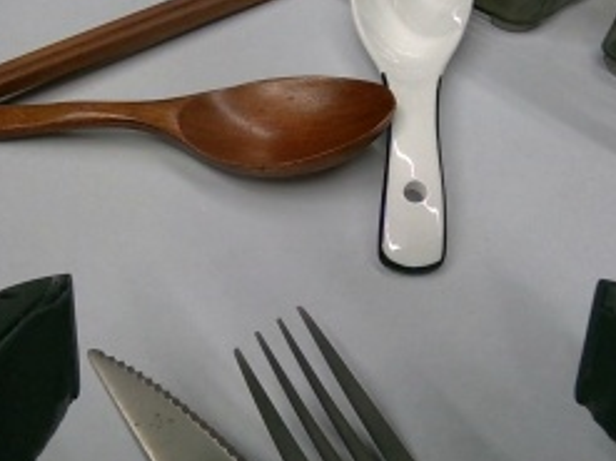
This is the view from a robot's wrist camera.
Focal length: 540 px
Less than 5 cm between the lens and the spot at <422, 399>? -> No.
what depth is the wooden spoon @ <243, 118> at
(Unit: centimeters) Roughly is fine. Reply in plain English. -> From where the picture was taken, the wooden spoon @ <243, 118> is about 16 cm away.
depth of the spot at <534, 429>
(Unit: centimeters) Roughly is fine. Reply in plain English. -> In this image, the depth of the spot at <534, 429> is roughly 12 cm.
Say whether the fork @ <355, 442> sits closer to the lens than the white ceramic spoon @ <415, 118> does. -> Yes.
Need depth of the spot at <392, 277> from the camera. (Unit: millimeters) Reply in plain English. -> The z-distance from the camera to the spot at <392, 277> is 142 mm.
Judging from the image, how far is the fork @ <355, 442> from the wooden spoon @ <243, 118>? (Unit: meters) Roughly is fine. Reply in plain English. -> The actual distance between the fork @ <355, 442> and the wooden spoon @ <243, 118> is close to 0.10 m.
